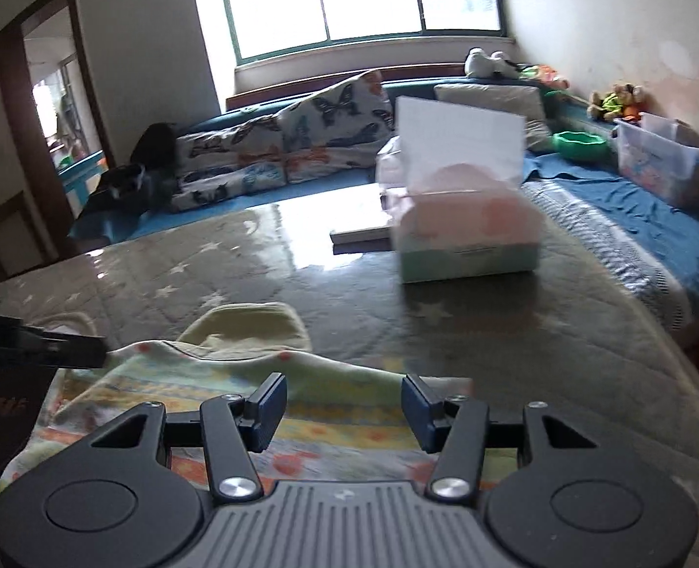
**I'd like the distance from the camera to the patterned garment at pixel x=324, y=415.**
approximately 7.0 inches

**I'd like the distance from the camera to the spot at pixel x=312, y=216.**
approximately 16.9 inches

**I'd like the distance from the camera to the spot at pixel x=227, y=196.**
approximately 63.0 inches

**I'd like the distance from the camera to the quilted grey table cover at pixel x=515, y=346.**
approximately 8.5 inches

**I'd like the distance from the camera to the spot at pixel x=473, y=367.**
approximately 8.2 inches

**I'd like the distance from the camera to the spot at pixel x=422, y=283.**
approximately 11.3 inches

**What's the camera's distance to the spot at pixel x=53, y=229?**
approximately 81.2 inches

